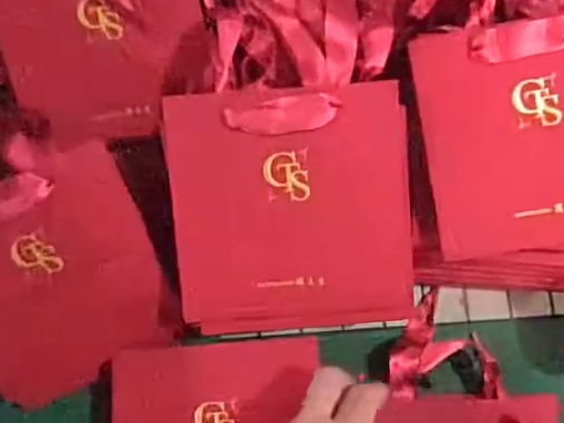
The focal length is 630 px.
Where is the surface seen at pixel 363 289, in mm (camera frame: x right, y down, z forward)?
(52, 49, 397)

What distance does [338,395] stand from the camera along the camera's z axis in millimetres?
367

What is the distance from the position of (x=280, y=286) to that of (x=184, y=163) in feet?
0.316

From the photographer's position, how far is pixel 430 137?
0.395 m

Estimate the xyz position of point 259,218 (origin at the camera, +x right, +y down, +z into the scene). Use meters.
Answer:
(-0.013, 0.004, 0.384)

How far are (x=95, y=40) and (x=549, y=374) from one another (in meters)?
0.397

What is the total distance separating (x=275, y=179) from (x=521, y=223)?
0.511ft

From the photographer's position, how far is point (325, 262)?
392 millimetres

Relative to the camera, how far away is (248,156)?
14.84 inches

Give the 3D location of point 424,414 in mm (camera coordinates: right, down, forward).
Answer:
(97, 138, 426)

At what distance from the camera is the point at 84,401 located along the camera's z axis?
467 mm

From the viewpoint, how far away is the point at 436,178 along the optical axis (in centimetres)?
39.6

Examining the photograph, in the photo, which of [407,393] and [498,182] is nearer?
[498,182]

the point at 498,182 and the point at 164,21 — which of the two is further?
the point at 164,21

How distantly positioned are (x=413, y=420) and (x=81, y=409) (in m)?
0.241

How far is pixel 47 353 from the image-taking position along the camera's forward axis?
1.488ft

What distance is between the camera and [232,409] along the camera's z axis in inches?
16.35

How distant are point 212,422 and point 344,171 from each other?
0.185 metres

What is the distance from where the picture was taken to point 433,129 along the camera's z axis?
1.292 feet

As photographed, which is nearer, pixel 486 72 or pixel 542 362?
pixel 486 72

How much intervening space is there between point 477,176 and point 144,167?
214 millimetres
